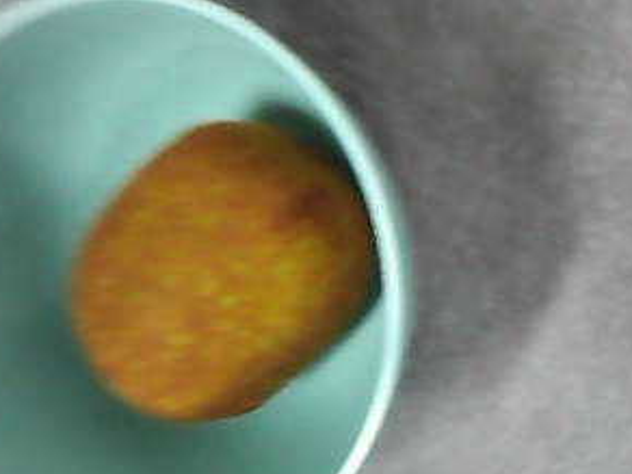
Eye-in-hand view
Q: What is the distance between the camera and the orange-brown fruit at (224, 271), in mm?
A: 199 millimetres
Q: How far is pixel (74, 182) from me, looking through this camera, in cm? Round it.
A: 24 centimetres
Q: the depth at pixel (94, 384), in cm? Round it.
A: 25 centimetres
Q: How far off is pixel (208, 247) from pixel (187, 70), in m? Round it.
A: 0.05 metres
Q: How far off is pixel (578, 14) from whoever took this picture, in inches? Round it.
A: 8 inches
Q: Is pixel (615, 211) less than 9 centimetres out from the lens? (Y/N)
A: N
